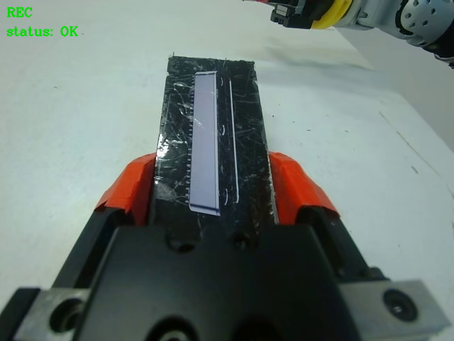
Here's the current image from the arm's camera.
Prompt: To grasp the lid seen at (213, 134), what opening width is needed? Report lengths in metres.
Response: 0.059 m

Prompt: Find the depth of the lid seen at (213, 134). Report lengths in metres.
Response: 0.118 m

